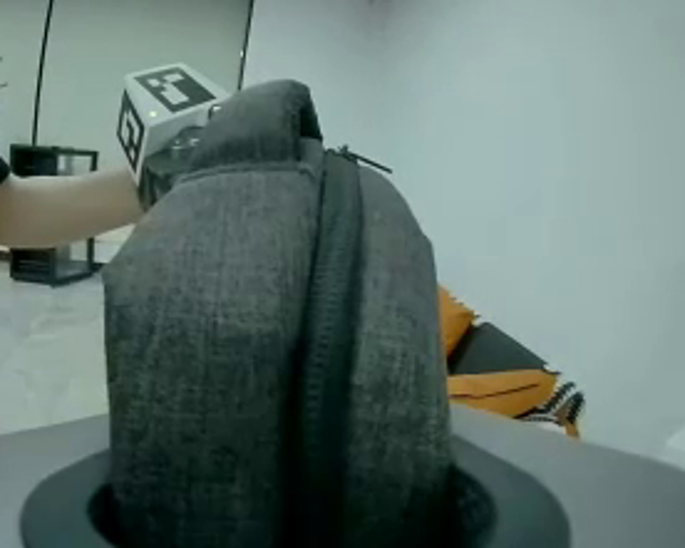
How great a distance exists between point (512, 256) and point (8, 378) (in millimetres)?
2368

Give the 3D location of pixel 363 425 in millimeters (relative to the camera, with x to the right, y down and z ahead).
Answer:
(4, 29, 70)

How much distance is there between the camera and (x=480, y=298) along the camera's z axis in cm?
165.1

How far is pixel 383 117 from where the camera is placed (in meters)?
2.62

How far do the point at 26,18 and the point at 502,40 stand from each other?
357.4cm

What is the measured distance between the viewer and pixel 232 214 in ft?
0.24

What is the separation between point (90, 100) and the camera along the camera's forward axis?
241.9cm

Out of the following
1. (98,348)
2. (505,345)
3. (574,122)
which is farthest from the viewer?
(98,348)

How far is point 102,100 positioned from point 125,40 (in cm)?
53.3

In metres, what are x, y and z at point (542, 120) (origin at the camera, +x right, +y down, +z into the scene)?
(0.792, -0.572, 1.298)

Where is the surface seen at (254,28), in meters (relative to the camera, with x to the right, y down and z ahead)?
(-0.683, -1.944, 2.515)

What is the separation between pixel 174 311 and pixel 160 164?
0.772ft

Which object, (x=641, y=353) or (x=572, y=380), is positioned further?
(x=572, y=380)

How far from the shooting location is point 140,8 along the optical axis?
2300mm

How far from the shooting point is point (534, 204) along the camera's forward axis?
1.36m

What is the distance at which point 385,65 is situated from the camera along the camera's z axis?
2.59 m

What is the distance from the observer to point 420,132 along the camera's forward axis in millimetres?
2145

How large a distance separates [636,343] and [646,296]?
0.452 ft

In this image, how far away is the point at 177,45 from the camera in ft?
8.19

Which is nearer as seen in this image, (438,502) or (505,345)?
(438,502)

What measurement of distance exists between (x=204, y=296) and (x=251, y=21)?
10.525ft

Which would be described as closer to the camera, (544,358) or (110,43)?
(544,358)

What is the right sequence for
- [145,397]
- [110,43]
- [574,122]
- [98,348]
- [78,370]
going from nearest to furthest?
[145,397] < [574,122] < [78,370] < [98,348] < [110,43]
